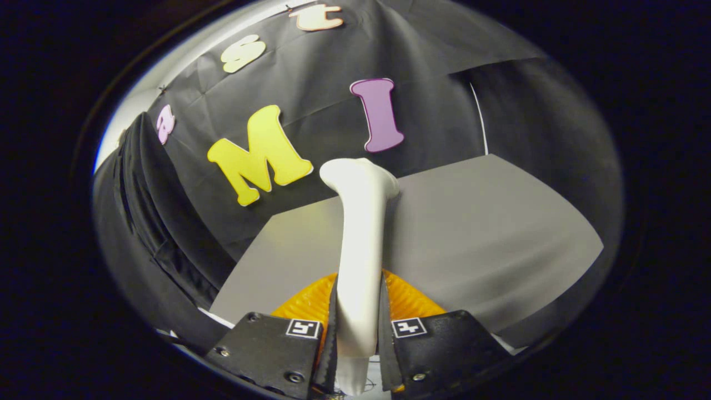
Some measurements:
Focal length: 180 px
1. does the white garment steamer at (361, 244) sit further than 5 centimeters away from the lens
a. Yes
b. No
a
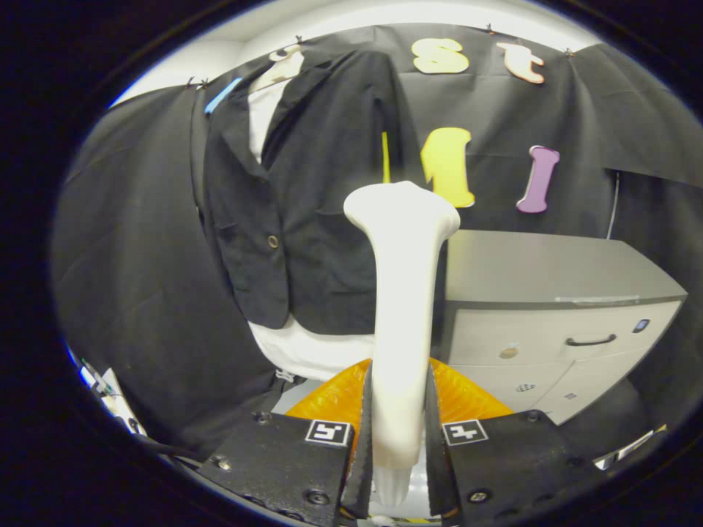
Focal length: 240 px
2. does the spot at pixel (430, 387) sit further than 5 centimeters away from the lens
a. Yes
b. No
a
